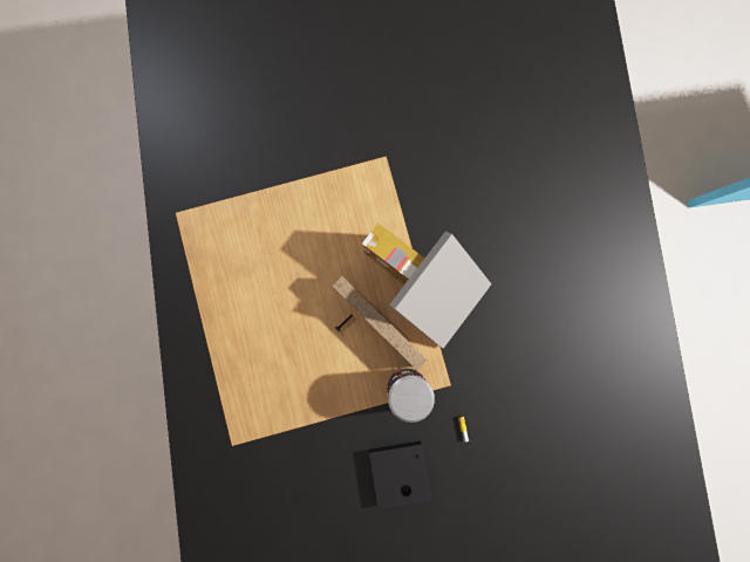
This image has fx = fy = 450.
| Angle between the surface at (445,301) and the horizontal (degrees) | 47 degrees |
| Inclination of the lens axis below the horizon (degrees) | 86 degrees |
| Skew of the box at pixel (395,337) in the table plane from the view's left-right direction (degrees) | 45 degrees |
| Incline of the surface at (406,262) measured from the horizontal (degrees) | 0 degrees |
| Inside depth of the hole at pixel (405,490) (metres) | 0.022 metres |
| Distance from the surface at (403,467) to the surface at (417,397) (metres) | 0.164 metres |
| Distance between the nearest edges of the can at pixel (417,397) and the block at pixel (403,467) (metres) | 0.060 metres |
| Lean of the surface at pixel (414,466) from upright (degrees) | 90 degrees |
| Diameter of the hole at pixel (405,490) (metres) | 0.020 metres |
